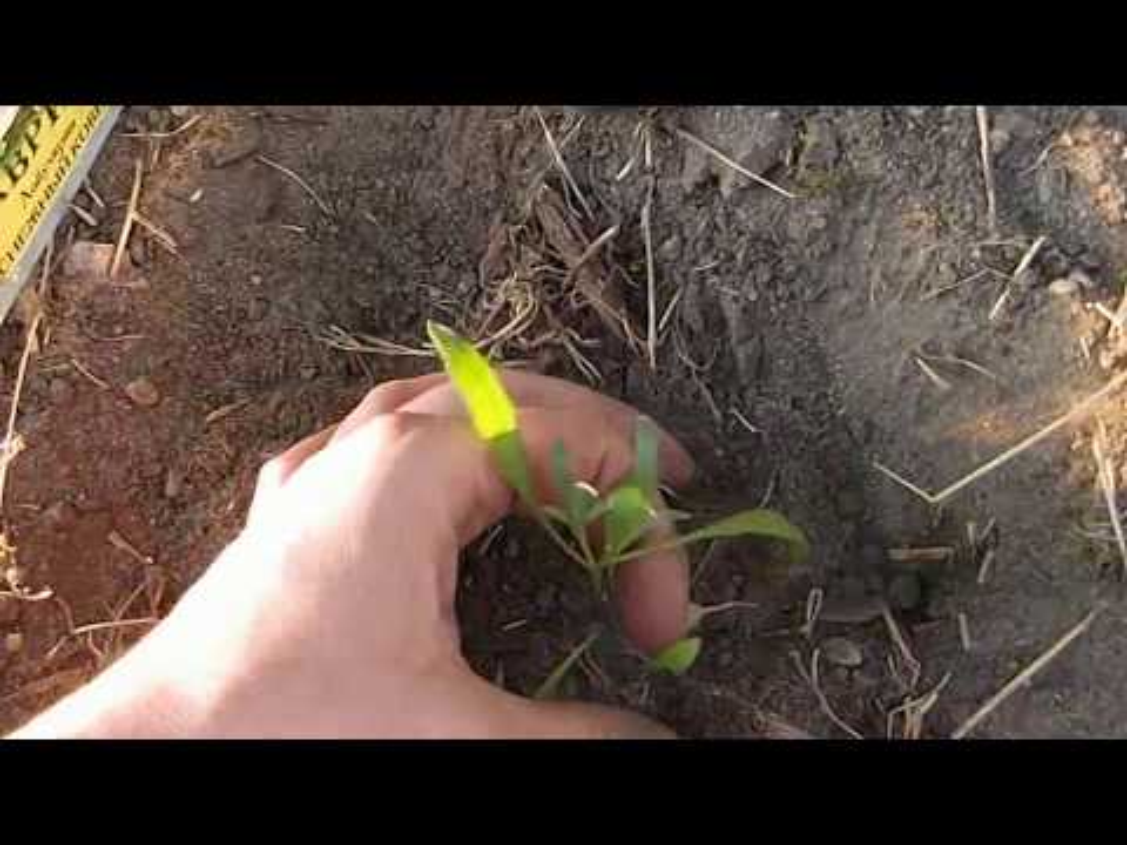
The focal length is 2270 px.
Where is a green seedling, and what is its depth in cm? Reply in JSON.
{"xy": [588, 505], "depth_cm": 56.8}
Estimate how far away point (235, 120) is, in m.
0.698
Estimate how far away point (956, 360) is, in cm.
60.1
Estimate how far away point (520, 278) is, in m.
0.654
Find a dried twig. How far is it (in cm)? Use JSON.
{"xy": [649, 282], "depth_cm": 64.5}
